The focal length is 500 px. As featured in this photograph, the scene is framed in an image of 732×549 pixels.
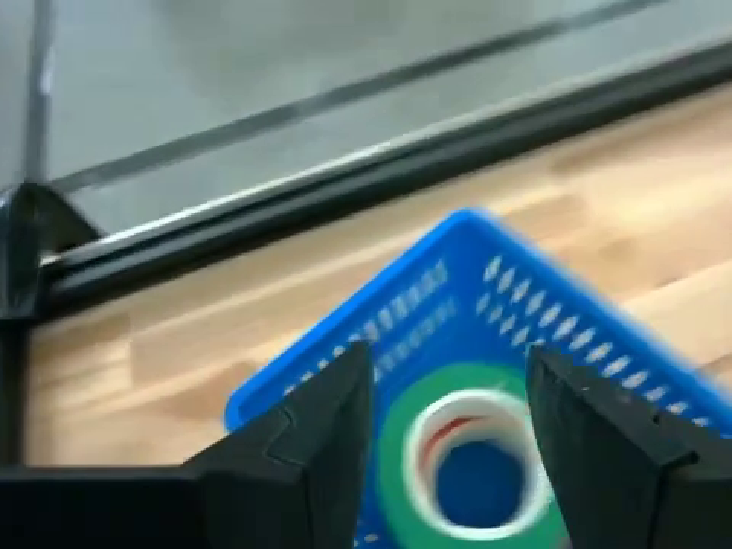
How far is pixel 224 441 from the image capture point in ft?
0.22

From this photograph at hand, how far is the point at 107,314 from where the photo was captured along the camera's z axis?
265 millimetres

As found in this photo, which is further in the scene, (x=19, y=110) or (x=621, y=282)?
(x=19, y=110)

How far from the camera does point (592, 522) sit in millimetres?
74

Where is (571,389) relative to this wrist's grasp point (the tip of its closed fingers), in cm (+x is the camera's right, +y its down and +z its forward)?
(1.6, 0.0, -2.7)

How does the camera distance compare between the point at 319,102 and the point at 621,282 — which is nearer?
the point at 621,282

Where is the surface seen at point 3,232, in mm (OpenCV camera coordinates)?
(-179, -21, 259)

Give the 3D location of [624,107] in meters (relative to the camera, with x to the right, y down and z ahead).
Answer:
(0.153, -0.099, 0.279)

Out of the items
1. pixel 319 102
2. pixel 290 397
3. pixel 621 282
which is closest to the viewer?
pixel 290 397

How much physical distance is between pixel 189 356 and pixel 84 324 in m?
0.06

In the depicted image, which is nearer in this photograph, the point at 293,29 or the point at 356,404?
the point at 356,404

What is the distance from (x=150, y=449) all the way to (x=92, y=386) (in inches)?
1.85

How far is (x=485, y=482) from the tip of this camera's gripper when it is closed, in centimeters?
9.1

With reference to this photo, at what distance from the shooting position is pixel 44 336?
0.866 feet

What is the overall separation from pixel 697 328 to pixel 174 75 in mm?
1735

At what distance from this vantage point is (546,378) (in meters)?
0.09

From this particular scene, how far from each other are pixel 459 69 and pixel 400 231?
131.2 cm

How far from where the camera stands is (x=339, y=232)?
27.3 cm

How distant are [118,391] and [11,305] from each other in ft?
0.21

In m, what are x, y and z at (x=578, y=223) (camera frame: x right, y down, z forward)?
(0.114, -0.027, 0.256)

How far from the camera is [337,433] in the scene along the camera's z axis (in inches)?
2.94

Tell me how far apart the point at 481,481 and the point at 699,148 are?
0.762 feet

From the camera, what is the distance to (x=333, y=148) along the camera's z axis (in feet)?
4.28

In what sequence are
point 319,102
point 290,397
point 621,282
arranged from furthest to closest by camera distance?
point 319,102 > point 621,282 > point 290,397

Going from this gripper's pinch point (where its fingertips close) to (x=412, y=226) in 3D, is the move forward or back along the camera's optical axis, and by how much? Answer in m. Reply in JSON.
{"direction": "forward", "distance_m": 0.160}

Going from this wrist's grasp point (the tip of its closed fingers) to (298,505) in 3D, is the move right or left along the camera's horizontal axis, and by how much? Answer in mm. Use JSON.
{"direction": "left", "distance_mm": 27}

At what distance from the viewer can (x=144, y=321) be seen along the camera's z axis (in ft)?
0.85
